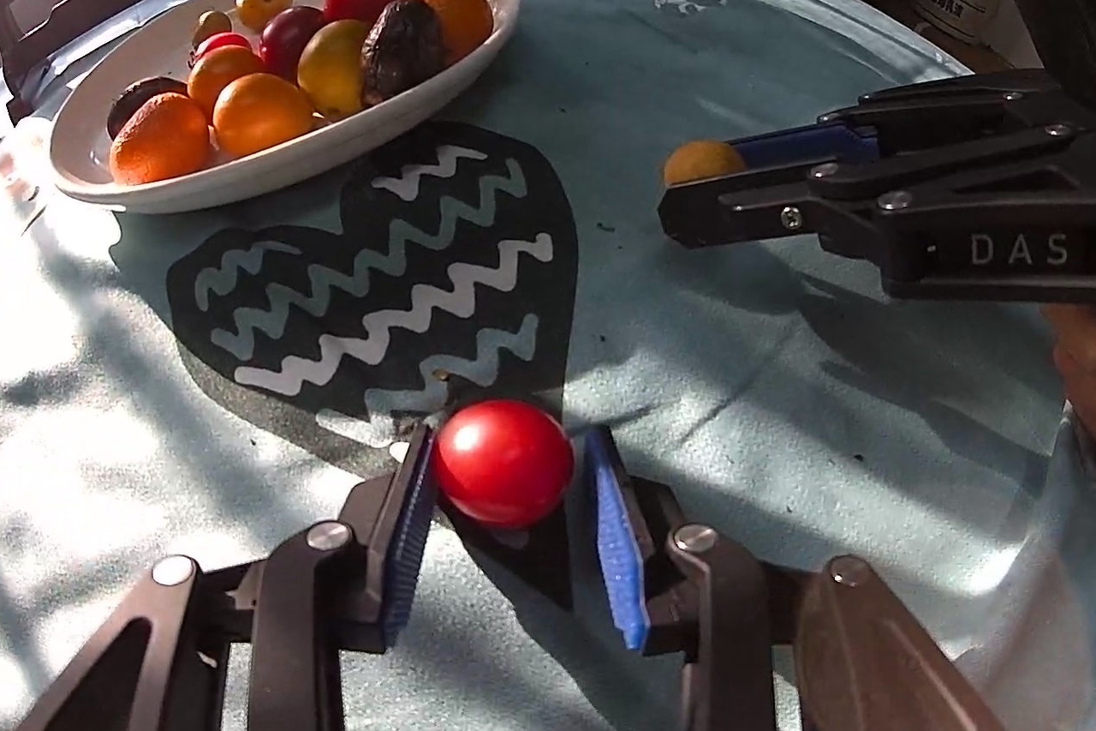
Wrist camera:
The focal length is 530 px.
Q1. distance from camera to the tablecloth at (767, 43) in metres? Reply in plain English.
A1. The tablecloth at (767, 43) is at a depth of 0.243 m.

Q2. Does the red tomato at (503, 463) measure wider than 0.07 m across?
A2. No

Q3. how far is the red tomato at (503, 463) from the tablecloth at (767, 43) in real life
[metres] Reply in plain English.
A3. The Euclidean distance from the tablecloth at (767, 43) to the red tomato at (503, 463) measures 0.268 m.

Q4. Depth of the red tomato at (503, 463) from the viewer in metres? Reply in plain English.
A4. The range from the camera to the red tomato at (503, 463) is 0.105 m.

Q5. How far is the fruit at (703, 161) from me, looking through this camera in metres? Reply in plain English.
A5. From the look of it, the fruit at (703, 161) is 0.135 m from the camera.

